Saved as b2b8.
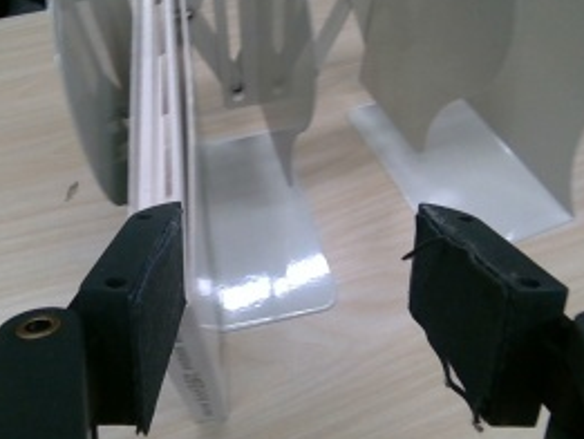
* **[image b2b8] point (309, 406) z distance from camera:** 9 in.
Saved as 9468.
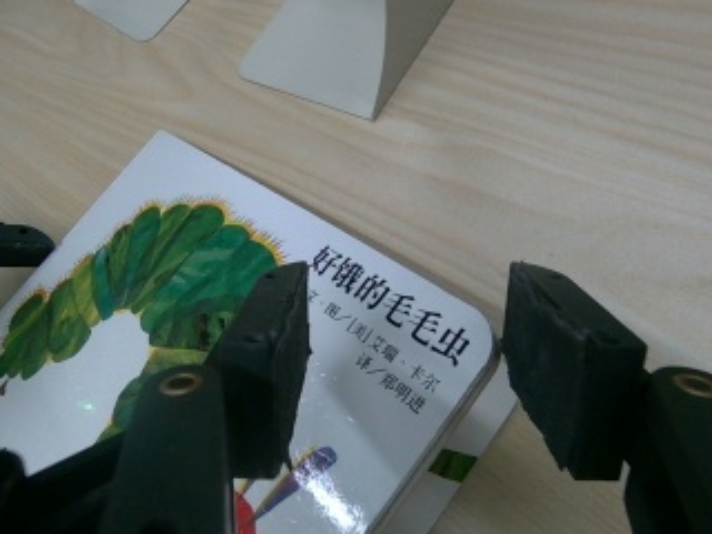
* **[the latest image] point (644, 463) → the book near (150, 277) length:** 7 in.
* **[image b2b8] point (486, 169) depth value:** 13 in.
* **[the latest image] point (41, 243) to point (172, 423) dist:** 8 in.
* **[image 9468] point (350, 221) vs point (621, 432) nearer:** Point (621, 432).
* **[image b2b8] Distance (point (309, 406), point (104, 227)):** 6 in.
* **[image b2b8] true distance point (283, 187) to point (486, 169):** 5 in.
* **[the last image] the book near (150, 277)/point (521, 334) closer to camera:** Point (521, 334).
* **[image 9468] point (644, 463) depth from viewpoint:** 3 in.
